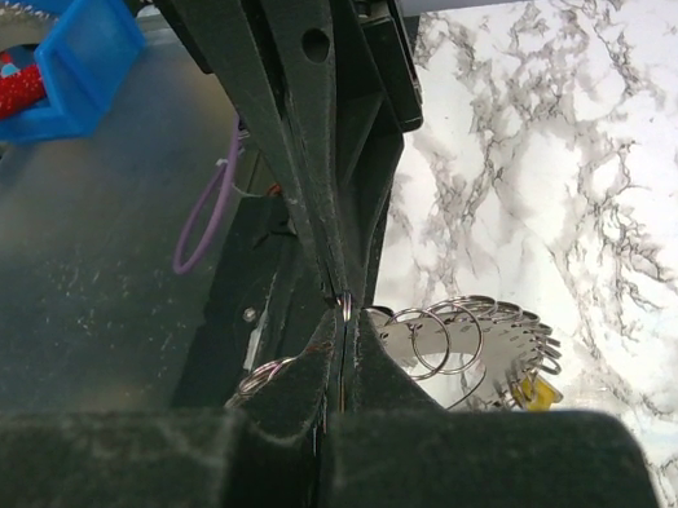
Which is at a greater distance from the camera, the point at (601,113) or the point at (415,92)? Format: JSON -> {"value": "point at (601,113)"}
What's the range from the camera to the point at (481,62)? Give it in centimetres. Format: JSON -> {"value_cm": 56.0}
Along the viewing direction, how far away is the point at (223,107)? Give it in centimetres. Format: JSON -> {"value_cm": 63.1}
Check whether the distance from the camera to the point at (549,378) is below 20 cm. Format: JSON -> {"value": false}
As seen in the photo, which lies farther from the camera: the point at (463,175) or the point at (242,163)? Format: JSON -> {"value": "point at (242,163)"}
